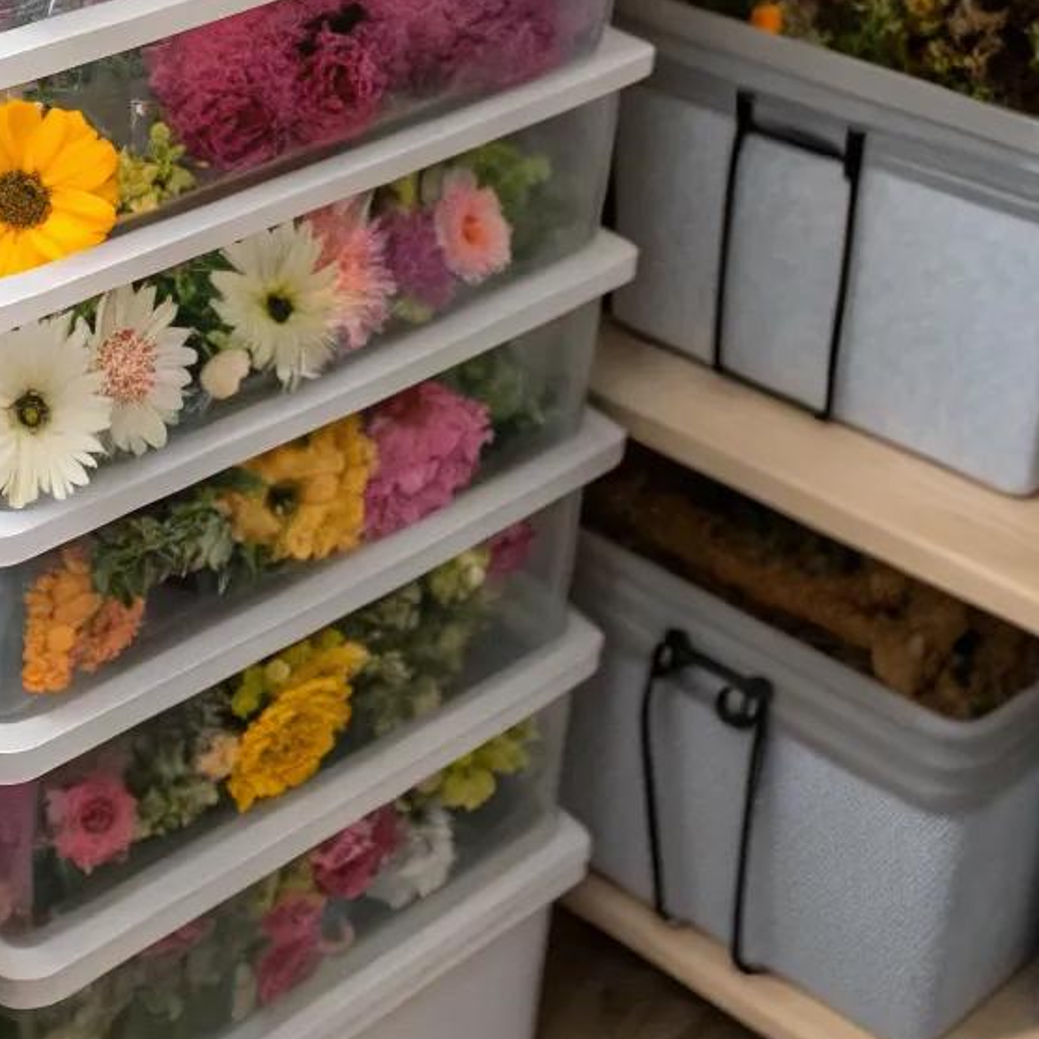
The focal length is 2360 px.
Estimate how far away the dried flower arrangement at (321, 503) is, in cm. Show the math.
Edges: (21, 647), (548, 386)
Real span ≈ 30.8 cm
Apparent span = sqrt((548 - 21)^2 + (647 - 386)^2) = 588 px
Depth = focal length * real span / apparent span = 2360 * 30.8 / 588 = 123.6 cm
